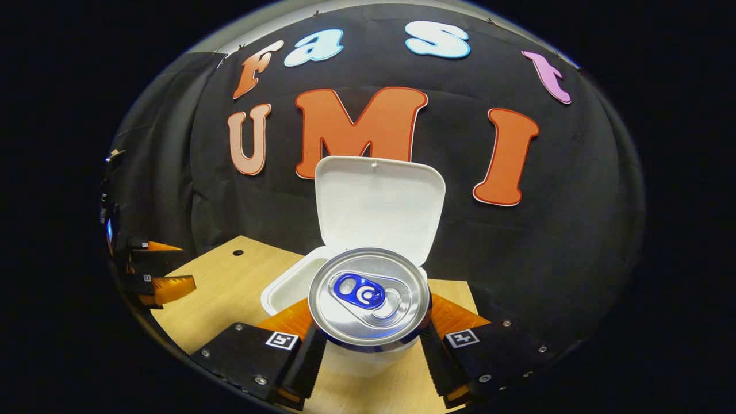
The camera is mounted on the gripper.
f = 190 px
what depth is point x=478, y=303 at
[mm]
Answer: Its depth is about 549 mm.
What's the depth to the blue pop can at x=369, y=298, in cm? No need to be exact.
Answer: Looks like 9 cm.
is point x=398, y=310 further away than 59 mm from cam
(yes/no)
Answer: yes
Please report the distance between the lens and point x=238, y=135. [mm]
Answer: Around 505 mm.
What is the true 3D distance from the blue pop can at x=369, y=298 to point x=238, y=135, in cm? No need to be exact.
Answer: Approximately 75 cm.
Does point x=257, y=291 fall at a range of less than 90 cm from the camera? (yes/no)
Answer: yes
